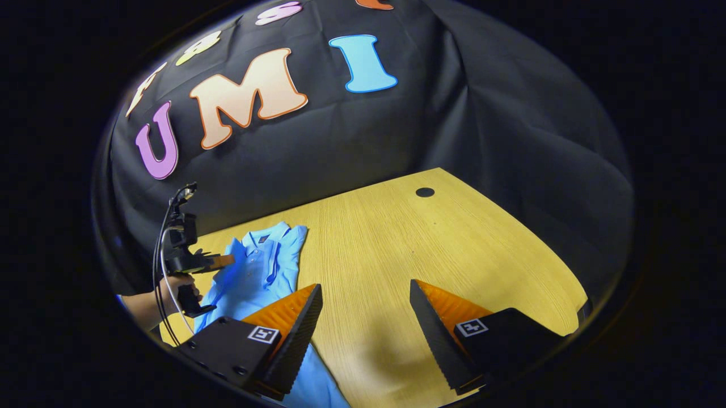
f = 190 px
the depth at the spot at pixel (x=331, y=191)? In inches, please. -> Approx. 23.2 in
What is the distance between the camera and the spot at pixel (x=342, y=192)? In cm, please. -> Approx. 60.1 cm
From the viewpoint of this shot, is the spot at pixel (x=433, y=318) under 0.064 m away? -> No
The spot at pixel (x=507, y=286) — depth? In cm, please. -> Approx. 19.1 cm
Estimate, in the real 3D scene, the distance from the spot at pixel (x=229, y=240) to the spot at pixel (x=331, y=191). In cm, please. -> Approx. 40.9 cm
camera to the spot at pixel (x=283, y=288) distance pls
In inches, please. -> Approx. 11.1 in
